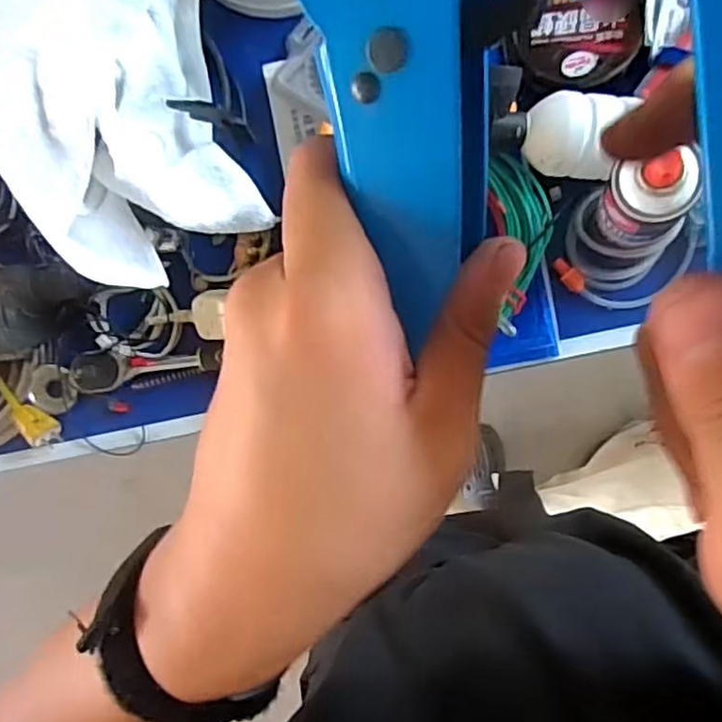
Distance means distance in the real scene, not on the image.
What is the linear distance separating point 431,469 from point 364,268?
0.05 meters

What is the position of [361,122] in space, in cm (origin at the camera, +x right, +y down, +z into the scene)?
(0.0, -5.0, 15.0)

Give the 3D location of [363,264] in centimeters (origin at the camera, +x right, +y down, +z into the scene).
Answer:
(0.1, -2.0, 15.4)

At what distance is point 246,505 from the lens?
163mm

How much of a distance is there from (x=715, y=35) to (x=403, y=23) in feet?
0.19

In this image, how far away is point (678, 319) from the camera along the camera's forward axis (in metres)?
0.13

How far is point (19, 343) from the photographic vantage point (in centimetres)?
66.6

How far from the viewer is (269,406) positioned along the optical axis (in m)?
0.16

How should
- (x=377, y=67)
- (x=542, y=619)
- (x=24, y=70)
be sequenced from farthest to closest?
(x=24, y=70), (x=542, y=619), (x=377, y=67)

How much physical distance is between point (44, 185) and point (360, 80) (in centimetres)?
53.0

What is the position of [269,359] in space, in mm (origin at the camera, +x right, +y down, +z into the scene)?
(-21, 1, 153)

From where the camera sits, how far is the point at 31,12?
1.955ft

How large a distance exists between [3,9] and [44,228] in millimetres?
183

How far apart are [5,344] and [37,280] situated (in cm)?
7.6

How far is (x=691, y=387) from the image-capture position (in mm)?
134

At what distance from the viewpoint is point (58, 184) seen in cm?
58.8

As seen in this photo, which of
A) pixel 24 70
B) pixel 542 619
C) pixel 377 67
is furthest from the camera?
pixel 24 70

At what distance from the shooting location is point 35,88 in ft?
1.99

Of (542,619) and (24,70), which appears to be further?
(24,70)

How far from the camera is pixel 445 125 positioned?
0.467 feet

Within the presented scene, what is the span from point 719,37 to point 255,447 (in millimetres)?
124

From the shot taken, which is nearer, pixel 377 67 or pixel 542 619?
pixel 377 67
